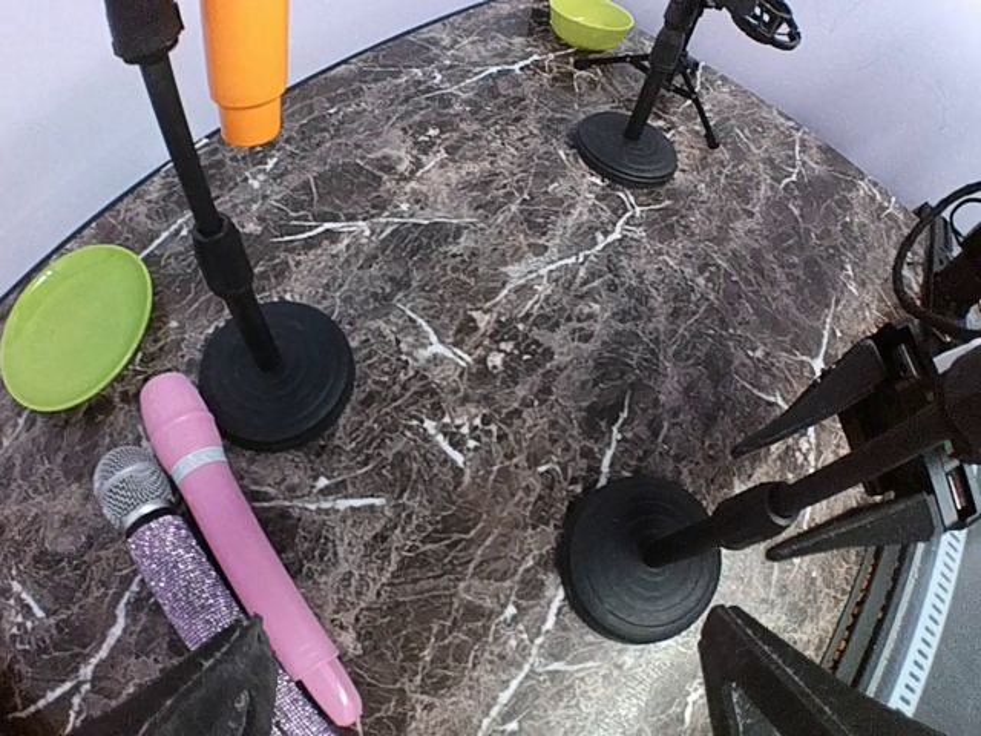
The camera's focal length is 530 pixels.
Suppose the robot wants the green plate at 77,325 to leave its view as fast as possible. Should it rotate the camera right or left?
right
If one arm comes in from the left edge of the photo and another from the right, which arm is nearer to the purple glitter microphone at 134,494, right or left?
left
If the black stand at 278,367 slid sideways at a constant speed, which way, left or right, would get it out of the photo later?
right
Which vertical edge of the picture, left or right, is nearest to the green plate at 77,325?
left
